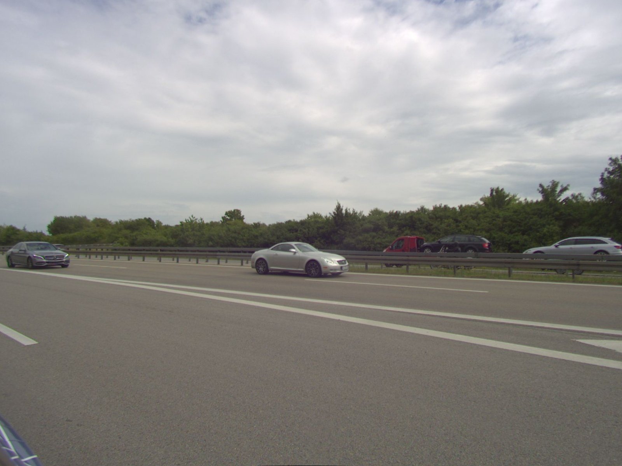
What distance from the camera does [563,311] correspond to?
7568mm

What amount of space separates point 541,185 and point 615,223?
20.0ft

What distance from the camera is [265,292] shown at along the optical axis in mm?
10463

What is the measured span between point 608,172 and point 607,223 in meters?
4.31

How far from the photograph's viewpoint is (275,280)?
13.8 metres

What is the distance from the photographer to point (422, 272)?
17.7 metres

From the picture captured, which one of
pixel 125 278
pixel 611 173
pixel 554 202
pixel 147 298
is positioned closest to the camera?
pixel 147 298

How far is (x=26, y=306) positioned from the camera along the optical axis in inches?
337

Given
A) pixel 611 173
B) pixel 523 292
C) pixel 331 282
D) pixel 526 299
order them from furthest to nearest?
pixel 611 173 → pixel 331 282 → pixel 523 292 → pixel 526 299

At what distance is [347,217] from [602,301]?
33.1 metres

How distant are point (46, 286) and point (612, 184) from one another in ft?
118

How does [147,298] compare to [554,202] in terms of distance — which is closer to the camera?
[147,298]

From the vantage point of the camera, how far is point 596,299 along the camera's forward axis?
896 cm

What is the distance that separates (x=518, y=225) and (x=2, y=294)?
113 feet

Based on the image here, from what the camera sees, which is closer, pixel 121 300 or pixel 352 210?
pixel 121 300

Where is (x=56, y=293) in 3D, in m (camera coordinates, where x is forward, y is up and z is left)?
(10.90, -1.66, 7.22)

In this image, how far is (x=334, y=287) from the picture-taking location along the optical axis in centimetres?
1202

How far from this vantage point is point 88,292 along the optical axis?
10.8 m

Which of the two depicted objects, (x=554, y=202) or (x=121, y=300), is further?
(x=554, y=202)

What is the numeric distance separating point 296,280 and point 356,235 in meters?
26.8

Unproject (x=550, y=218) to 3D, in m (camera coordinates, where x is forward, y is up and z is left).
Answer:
(31.59, 1.15, -19.33)

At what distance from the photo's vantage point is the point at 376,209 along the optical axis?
196 ft

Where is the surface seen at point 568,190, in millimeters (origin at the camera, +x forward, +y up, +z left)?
(32535, 3456, -21374)
